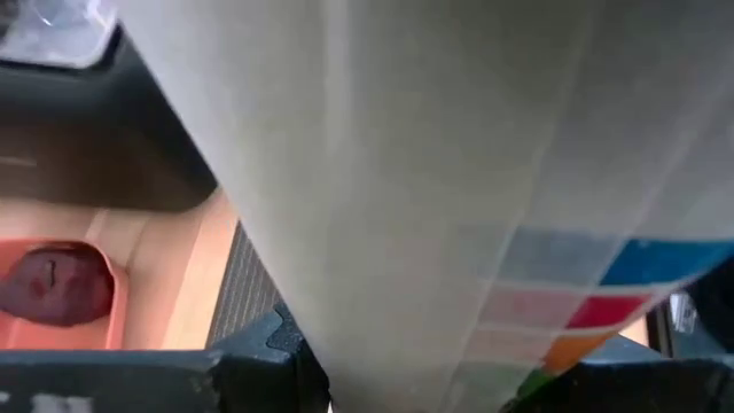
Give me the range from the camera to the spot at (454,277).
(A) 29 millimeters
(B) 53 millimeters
B
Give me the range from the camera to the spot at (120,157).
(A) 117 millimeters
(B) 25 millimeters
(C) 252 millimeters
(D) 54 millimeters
C
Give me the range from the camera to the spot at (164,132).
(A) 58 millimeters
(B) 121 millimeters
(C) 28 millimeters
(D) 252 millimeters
D
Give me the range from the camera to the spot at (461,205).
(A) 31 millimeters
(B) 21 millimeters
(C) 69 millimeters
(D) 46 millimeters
D
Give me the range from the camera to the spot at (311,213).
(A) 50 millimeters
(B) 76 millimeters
A
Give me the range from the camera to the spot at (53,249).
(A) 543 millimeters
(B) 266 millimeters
B
